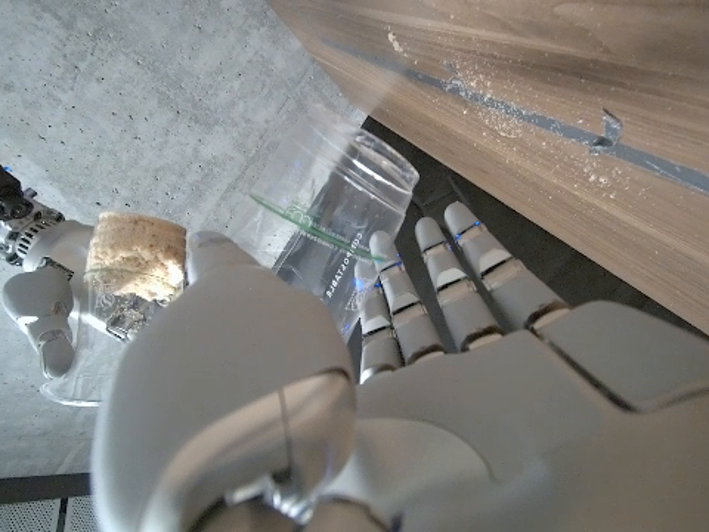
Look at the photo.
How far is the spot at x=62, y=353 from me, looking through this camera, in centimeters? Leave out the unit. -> 23.8
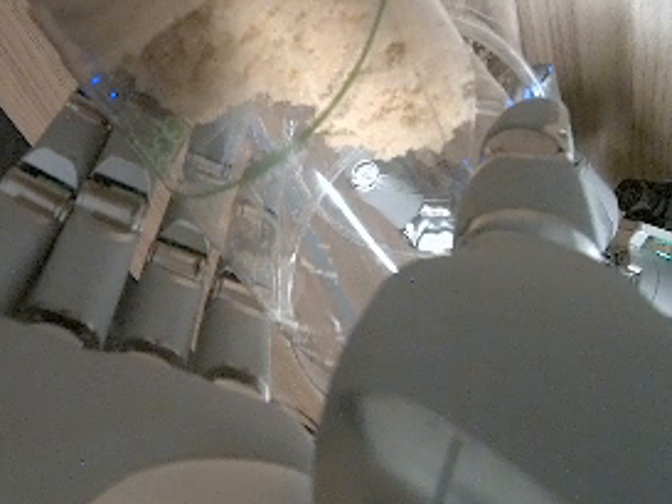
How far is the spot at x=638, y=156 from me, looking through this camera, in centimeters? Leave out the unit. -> 45.9
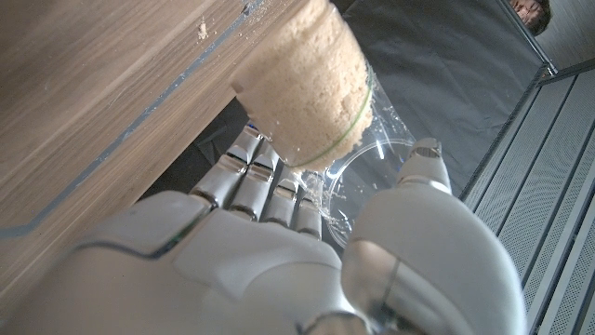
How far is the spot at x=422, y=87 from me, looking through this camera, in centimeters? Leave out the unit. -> 76.8
